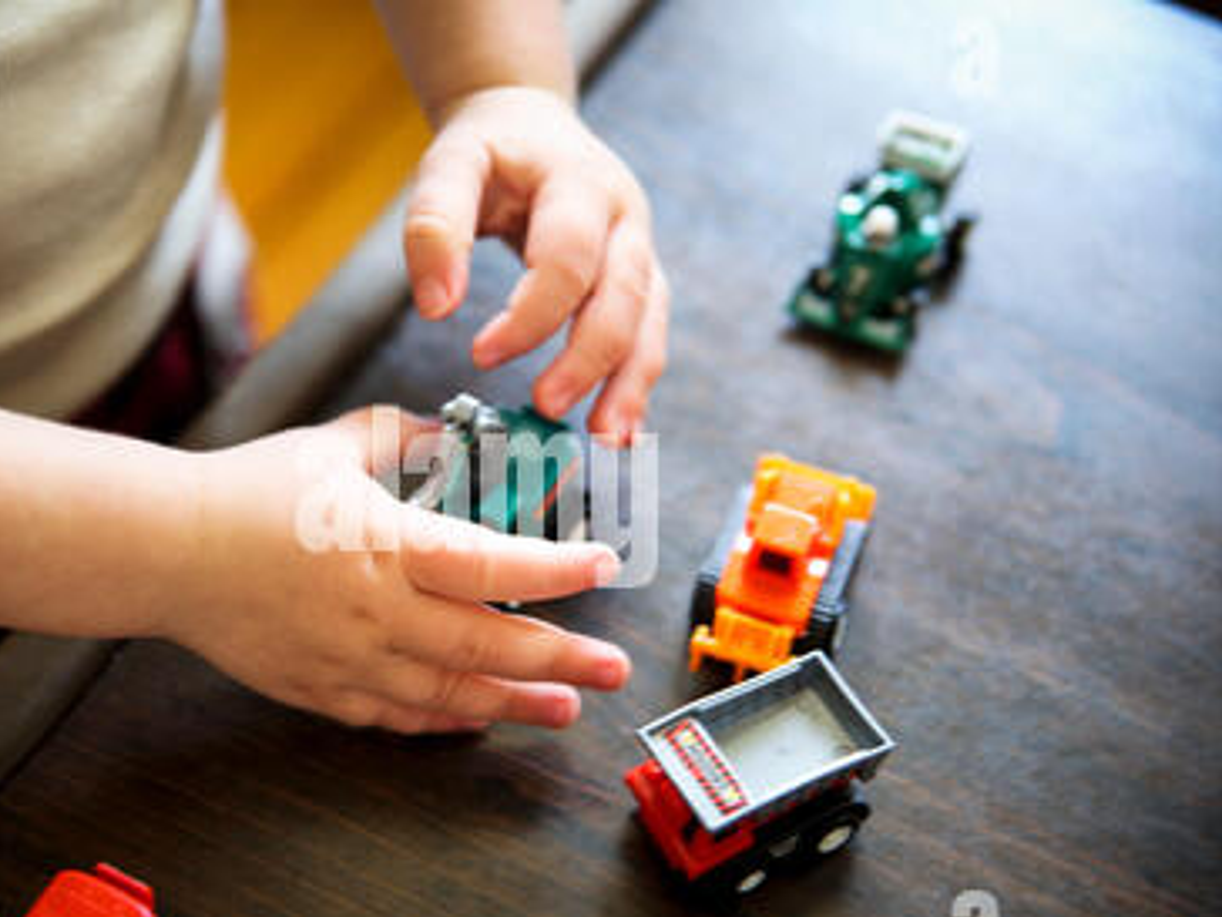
Which is more close to camera, the green toy truck at pixel (891, 236) or the red toy truck at pixel (760, 774)? Return JSON.
Answer: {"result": "red toy truck"}
Depth reading at the spot at (320, 747)? Use centimetres. Return JSON.
Answer: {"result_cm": 46.6}
Measure the straight-line distance from the red toy truck at pixel (760, 774) to the green toy truck at pixel (891, 236). Use centimetres. Return JSON.
Answer: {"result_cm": 17.7}
99 cm: is the spot at (918, 838) farther than that from the camera? Return JSON.
Answer: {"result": false}
The spot at (216, 700) — depth? Use centimetres. Return JSON.
Answer: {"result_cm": 47.4}
how far is it the spot at (918, 838) to the spot at (320, 747)
Use centimetres. Return JSON.
Answer: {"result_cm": 15.1}
